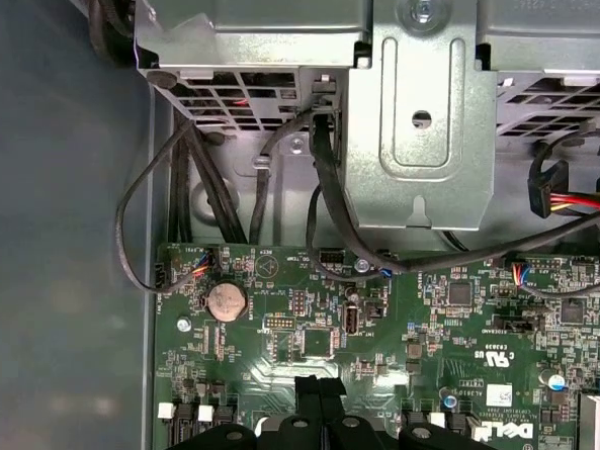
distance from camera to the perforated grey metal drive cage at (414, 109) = 131 mm
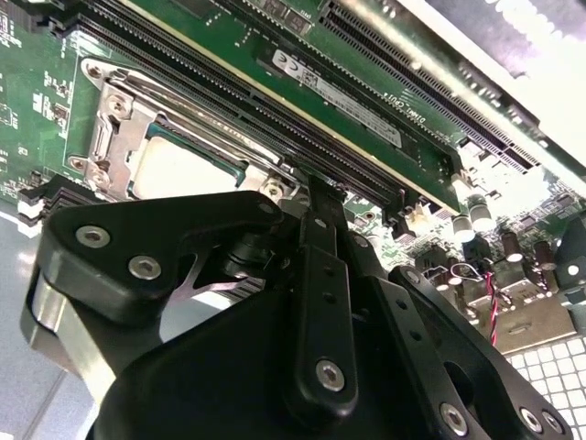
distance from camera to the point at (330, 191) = 147 mm
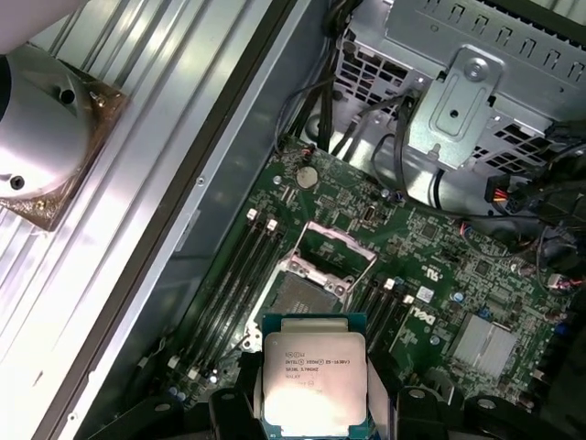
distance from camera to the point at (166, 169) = 369 mm
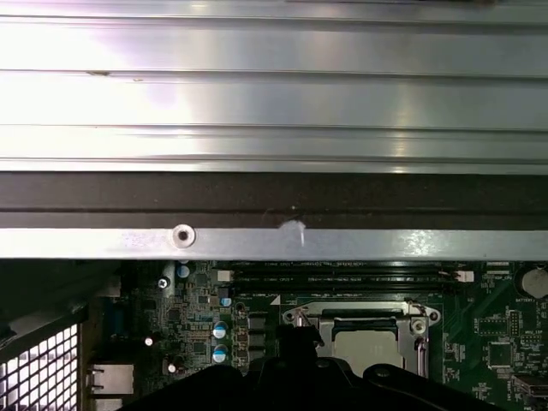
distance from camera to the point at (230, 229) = 71 mm
